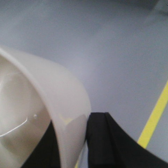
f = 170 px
point (120, 21) / the white bin located at (21, 104) distance	1.54 metres
nearest pick (the white bin located at (21, 104), point (45, 44))	the white bin located at (21, 104)
point (132, 75) vs point (120, 21) farther	point (120, 21)
